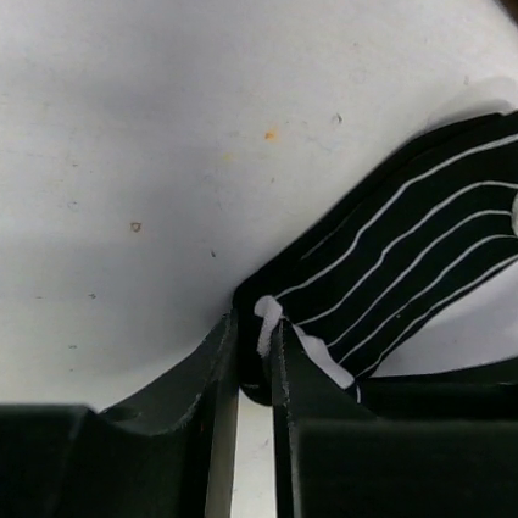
does the gripper need to shift left to line up with the sock at pixel (427, 229)
1: Yes 2: No
2
